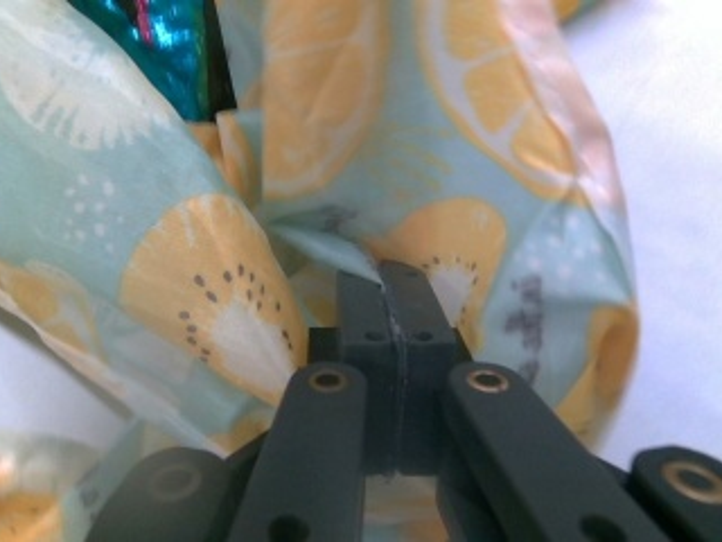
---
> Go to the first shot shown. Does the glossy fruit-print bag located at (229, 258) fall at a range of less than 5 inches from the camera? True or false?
true
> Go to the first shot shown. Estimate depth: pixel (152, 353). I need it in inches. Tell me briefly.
3.5 inches from the camera.
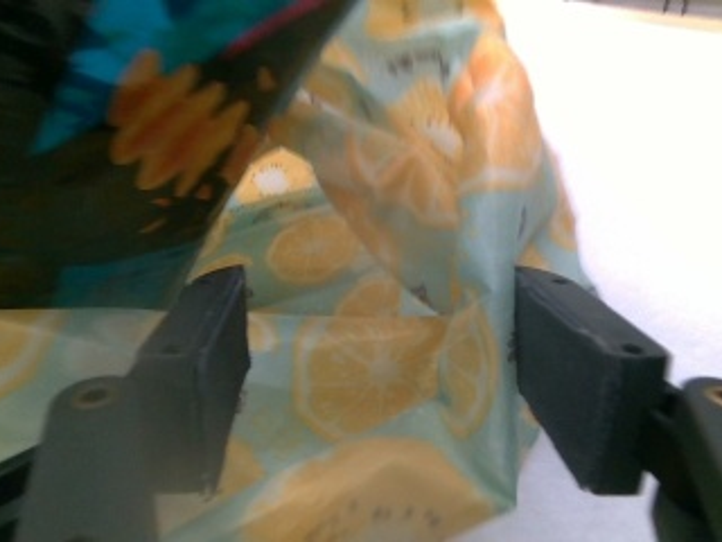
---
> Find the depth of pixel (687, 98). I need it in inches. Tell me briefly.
11.6 inches, roughly.
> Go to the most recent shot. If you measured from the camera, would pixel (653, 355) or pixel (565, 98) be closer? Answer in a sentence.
The nearer one is pixel (653, 355).
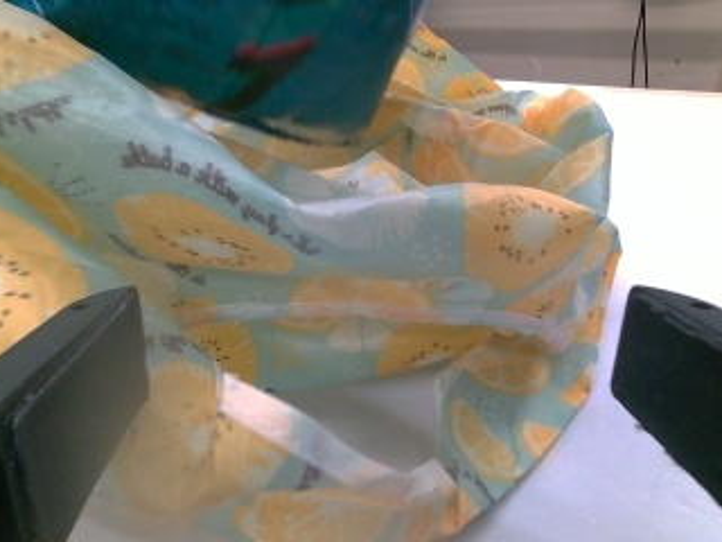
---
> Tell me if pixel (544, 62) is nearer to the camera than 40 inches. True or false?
false
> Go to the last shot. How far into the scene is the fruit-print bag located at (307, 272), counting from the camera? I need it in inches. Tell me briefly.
Looks like 5.8 inches.
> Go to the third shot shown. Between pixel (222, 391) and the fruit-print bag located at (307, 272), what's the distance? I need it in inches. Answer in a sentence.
They're about 1.7 inches apart.
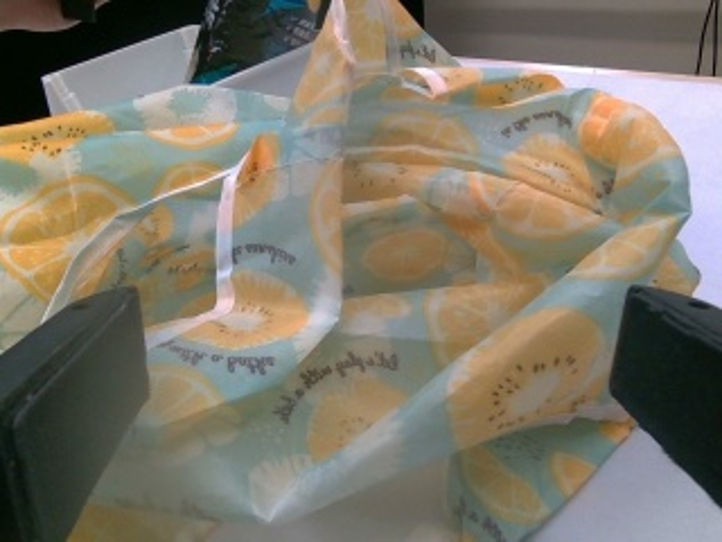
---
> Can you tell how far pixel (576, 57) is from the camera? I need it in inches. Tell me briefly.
Roughly 57.7 inches.
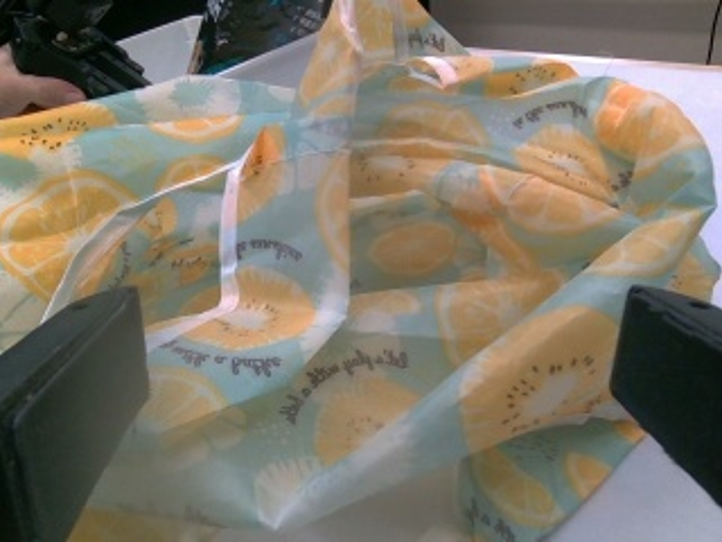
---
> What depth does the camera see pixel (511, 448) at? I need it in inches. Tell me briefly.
Estimated at 6.9 inches.
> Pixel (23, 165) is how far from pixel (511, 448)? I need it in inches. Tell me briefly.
7.4 inches
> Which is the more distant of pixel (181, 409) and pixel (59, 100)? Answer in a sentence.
That would be pixel (59, 100).
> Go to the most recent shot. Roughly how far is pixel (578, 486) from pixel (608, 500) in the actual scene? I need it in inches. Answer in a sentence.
The distance is about 0.4 inches.
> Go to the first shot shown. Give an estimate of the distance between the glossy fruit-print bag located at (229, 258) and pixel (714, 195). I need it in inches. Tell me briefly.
About 5.1 inches apart.
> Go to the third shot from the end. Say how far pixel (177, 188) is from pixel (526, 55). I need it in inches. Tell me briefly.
Straight line: 63.3 inches.
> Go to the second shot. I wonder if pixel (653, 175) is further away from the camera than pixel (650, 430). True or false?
true
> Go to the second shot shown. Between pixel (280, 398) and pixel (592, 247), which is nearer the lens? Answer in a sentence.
Pixel (280, 398) sits closer.
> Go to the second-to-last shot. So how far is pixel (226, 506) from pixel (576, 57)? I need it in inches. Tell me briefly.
Around 64.7 inches, point to point.
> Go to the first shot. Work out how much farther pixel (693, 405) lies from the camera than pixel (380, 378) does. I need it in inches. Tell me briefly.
1.5 inches, approximately.
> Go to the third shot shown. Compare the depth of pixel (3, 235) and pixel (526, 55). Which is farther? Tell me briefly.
Probably pixel (526, 55).
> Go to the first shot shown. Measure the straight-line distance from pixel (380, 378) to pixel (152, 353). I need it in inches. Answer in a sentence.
I'd say 1.7 inches.
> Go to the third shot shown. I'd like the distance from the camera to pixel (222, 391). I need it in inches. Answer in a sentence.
It's roughly 4.9 inches from the lens.
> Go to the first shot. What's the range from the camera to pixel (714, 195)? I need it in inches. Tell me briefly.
Roughly 5.3 inches.
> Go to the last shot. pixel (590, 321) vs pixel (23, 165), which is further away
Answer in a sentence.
It's pixel (23, 165).
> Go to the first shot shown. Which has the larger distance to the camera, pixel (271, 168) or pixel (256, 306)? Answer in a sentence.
Pixel (271, 168) lies farther out.
